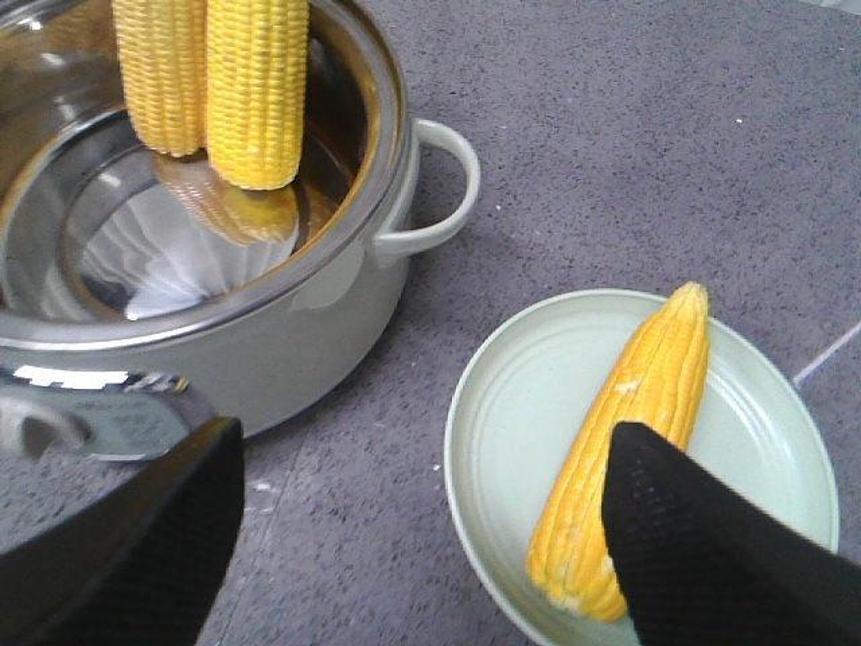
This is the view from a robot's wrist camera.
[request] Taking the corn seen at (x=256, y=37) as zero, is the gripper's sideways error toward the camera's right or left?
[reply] right
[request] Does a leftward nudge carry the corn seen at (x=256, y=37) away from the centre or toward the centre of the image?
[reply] away from the centre
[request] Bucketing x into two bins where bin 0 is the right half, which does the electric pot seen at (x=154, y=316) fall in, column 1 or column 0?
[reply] column 1
